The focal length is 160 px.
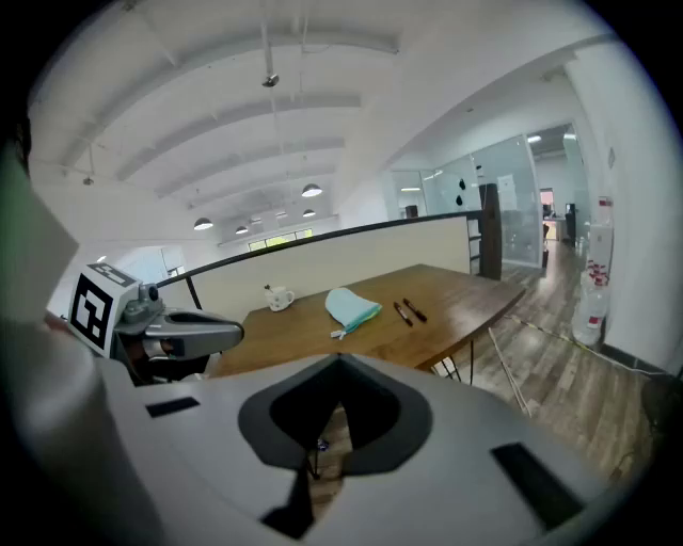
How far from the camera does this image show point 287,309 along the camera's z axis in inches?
26.71

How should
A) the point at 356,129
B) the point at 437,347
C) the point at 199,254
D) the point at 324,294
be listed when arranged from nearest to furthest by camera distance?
the point at 437,347 → the point at 324,294 → the point at 356,129 → the point at 199,254

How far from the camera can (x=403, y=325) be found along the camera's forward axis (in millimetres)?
400

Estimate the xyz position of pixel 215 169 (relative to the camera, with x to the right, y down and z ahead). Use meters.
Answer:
(-3.070, -2.489, 2.832)

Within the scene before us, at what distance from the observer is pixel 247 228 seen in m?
4.894

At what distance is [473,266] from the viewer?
4.212ft

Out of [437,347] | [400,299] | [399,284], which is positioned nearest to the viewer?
[437,347]

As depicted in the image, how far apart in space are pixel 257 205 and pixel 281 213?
0.858 meters

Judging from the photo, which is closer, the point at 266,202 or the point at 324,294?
the point at 324,294

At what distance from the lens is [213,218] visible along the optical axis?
4.363m

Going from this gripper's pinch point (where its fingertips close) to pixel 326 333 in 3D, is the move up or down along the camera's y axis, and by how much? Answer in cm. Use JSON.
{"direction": "down", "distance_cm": 12.2}

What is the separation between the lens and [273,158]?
3.305 m

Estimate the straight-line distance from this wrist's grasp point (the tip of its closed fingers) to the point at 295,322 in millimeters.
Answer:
490

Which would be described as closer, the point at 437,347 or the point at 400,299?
the point at 437,347

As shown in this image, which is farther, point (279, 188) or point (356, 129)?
point (279, 188)

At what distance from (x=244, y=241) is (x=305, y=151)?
3.431m

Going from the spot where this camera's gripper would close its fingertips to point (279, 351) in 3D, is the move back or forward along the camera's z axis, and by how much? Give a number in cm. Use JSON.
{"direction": "forward", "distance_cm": 29.2}

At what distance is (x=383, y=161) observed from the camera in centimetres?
264.8

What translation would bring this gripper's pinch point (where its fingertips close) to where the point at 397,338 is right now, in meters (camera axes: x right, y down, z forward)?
(0.136, 0.104, 0.251)

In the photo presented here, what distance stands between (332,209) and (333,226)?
627 millimetres

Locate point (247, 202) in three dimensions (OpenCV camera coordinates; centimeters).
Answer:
(-309.6, -227.9, 447.3)

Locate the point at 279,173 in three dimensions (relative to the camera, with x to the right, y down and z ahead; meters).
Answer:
(-1.787, -2.773, 3.877)

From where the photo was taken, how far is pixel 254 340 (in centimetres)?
47.1

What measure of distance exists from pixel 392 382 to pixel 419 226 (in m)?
1.007

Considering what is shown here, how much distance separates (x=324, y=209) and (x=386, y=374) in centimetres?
603.0

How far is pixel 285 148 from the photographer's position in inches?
124.44

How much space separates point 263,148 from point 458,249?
4.226m
